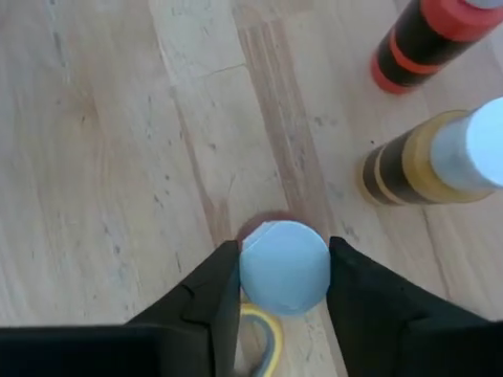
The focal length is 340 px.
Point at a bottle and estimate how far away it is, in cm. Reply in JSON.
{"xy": [486, 150], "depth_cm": 9.3}
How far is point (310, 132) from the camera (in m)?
0.192
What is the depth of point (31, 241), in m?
0.198
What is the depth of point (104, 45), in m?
0.204
